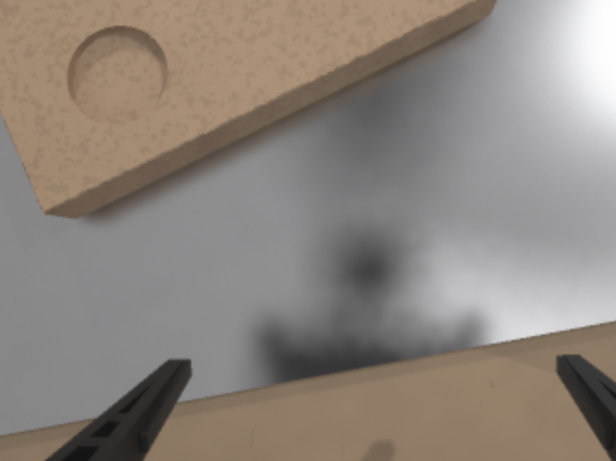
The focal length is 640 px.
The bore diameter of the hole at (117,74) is 3.0 cm.
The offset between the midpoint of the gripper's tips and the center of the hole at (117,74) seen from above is 10.9 cm.
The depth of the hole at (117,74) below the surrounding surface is 0.4 cm.
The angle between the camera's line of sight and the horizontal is 84 deg.
